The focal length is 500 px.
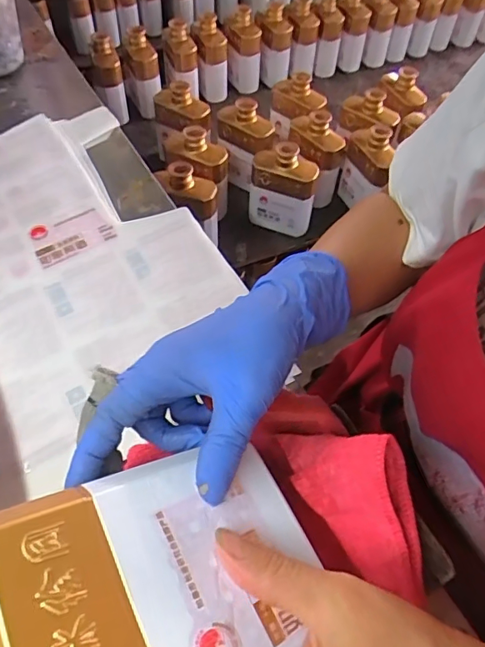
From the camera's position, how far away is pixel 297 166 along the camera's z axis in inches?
33.10

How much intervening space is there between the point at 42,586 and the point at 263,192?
779 millimetres

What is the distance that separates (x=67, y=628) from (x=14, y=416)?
22.8cm

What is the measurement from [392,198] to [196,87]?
0.858 m

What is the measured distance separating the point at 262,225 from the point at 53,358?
60.3 centimetres

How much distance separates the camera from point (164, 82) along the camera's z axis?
1084 millimetres

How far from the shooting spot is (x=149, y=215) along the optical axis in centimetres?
48.0

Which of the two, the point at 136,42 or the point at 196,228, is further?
the point at 136,42

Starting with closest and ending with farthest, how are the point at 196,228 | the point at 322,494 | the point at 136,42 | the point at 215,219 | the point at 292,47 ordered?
the point at 322,494, the point at 196,228, the point at 215,219, the point at 136,42, the point at 292,47

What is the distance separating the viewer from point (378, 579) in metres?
0.263

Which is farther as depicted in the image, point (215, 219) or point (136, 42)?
point (136, 42)

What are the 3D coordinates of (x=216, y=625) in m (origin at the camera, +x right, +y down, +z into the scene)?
(-0.010, 0.120, 0.201)

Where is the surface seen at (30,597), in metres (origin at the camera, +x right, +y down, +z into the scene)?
(-0.076, 0.098, 0.181)

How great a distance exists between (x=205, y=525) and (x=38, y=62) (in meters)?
0.621

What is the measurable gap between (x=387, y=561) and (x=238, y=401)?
0.119 metres

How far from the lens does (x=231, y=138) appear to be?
0.940m

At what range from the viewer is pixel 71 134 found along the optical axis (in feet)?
1.751

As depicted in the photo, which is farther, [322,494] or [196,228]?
[196,228]

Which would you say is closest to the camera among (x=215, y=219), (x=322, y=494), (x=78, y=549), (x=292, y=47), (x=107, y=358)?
(x=78, y=549)

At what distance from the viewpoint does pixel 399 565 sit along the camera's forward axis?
26.5 cm

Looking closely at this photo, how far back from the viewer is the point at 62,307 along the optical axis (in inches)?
16.77

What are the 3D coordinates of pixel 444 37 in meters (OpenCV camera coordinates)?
(0.537, -0.759, 1.340)

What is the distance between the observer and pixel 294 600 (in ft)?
0.671
